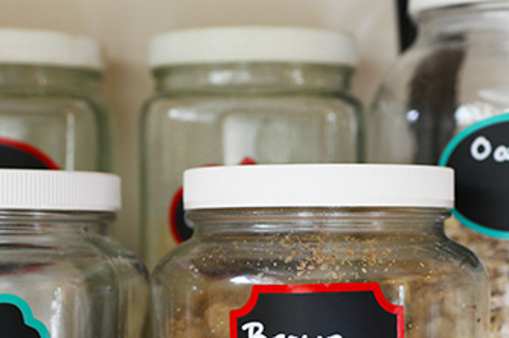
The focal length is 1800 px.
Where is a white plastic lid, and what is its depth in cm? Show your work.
Location: (317, 186)
Opposite edges: (183, 186), (451, 183)
Size in the image = √((451 − 183)² + (186 − 183)²) = 268 px
Actual size ≈ 11.2 cm
Depth = focal length × actual size / size in the image = 1800 × 11.2 / 268 = 75.2 cm
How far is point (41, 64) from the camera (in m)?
0.942
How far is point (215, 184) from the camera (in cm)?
76.2
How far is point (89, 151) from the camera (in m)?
0.952
